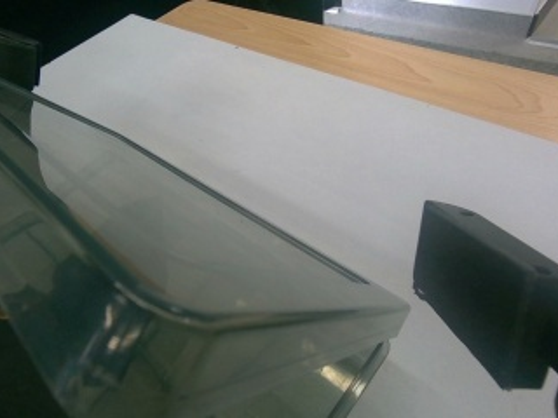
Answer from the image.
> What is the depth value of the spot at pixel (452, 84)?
322 mm
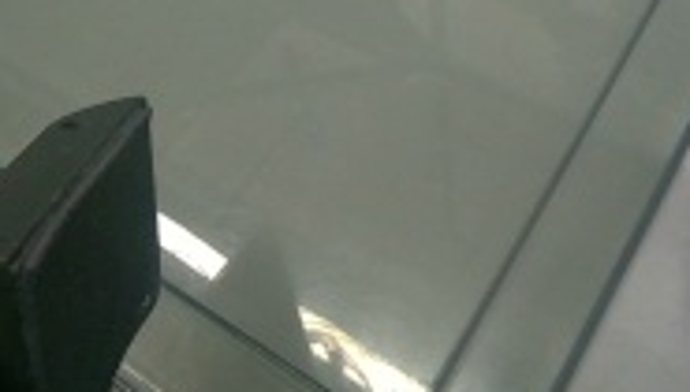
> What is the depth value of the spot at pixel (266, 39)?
144 mm
